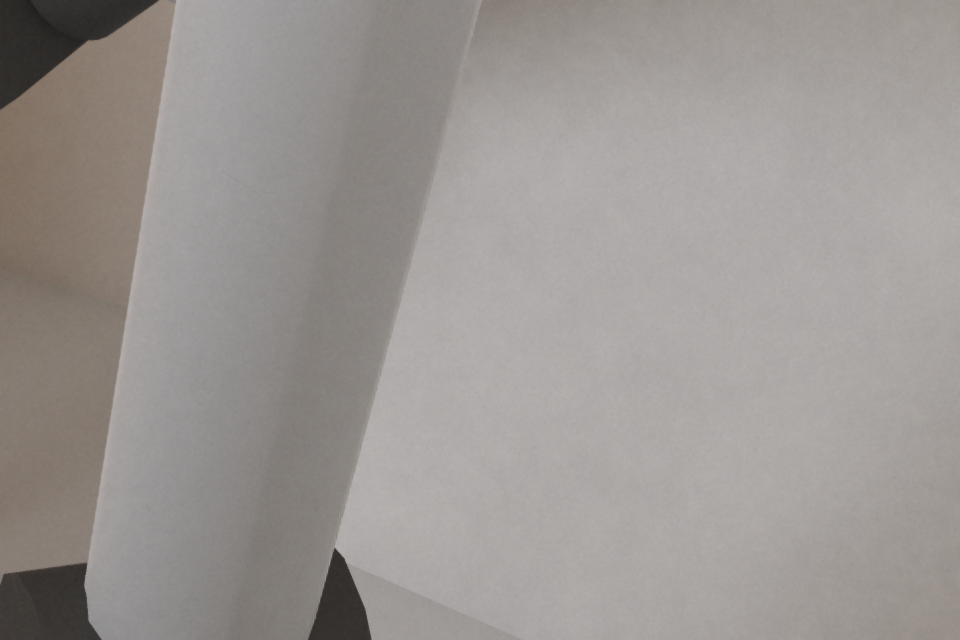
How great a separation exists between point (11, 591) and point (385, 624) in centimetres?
30.5

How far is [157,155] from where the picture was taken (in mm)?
386

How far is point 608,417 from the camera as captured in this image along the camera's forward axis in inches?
28.30

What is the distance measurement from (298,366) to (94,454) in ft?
9.65

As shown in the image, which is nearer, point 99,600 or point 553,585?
point 99,600

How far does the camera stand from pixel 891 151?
62.4cm

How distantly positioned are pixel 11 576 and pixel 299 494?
3.97 inches

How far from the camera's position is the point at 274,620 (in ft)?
1.47

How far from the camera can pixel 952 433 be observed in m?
0.63

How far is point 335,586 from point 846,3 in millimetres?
262

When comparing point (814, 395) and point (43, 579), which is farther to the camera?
point (814, 395)

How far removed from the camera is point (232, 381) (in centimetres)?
39.5

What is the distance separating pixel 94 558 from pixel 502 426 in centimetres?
31.3

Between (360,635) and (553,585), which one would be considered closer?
(360,635)

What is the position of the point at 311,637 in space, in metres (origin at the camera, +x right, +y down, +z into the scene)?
(-0.041, 0.077, 0.478)

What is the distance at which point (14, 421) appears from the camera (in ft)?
11.08

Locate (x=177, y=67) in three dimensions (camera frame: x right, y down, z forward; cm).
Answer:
(-5.6, -4.7, 36.7)

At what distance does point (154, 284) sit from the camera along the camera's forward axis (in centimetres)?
39.5

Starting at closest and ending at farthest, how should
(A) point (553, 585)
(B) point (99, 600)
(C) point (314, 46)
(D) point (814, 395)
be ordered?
(C) point (314, 46) → (B) point (99, 600) → (D) point (814, 395) → (A) point (553, 585)

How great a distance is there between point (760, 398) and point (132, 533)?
0.30 m

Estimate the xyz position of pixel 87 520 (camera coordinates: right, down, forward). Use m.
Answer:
(-0.601, 0.307, 3.018)

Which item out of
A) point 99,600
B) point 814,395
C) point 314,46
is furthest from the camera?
point 814,395

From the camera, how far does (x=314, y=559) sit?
1.455ft
